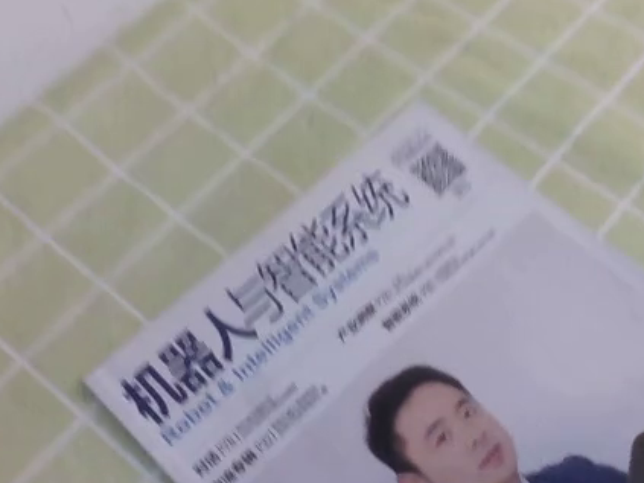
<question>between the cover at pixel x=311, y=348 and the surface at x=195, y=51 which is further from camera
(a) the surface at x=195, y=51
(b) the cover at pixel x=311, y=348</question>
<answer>a</answer>
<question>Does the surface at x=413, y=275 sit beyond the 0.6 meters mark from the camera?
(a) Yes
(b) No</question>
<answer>b</answer>
